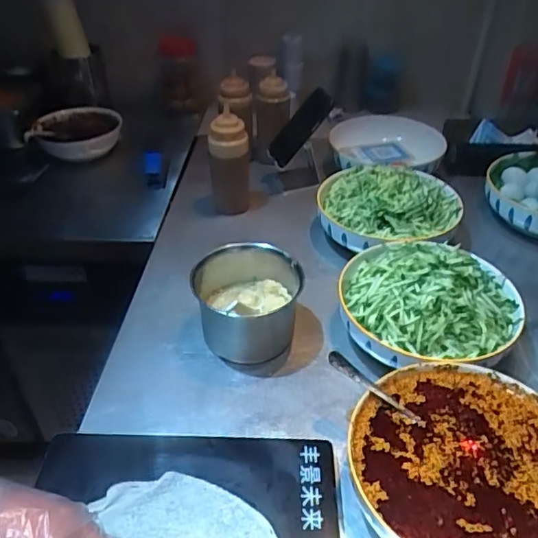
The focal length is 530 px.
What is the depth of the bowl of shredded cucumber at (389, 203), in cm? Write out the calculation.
Opposite edges: (318, 216), (459, 196)
Real span ≈ 22.8 cm
Apparent span = √((459 − 318)² + (216 − 196)²) = 142 px
Distance from the camera = focal length × real span / apparent span = 530 × 22.8 / 142 = 85.1 cm
